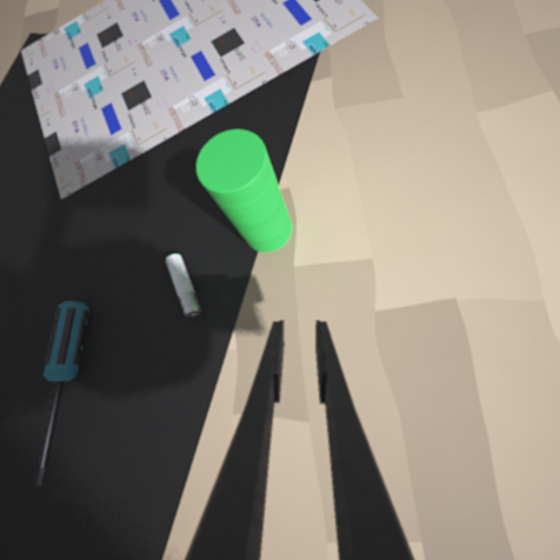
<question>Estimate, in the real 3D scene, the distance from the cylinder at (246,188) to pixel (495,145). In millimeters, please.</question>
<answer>171 mm</answer>
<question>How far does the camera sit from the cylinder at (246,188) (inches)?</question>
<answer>5.2 in</answer>
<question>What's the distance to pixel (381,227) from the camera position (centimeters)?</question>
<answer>18.8 cm</answer>
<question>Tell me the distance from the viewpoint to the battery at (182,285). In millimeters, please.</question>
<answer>193 mm</answer>
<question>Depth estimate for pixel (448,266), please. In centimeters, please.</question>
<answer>17.3 cm</answer>
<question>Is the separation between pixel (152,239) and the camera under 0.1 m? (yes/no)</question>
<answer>no</answer>
